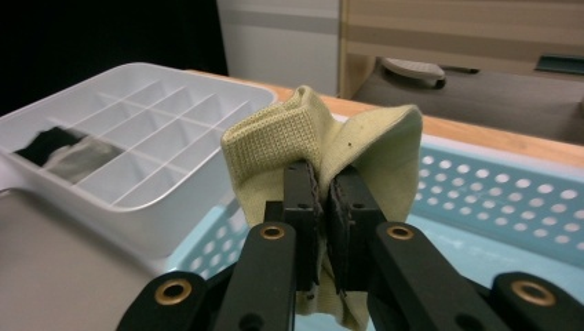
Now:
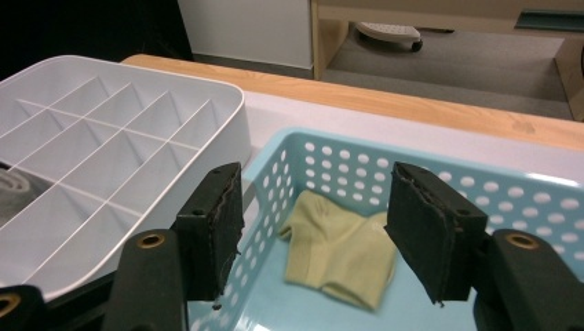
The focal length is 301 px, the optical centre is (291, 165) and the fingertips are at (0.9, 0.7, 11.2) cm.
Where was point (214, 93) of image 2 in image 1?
[252, 96]
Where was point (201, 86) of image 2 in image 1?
[243, 90]
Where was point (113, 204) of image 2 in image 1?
[169, 166]
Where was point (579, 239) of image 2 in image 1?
[558, 222]
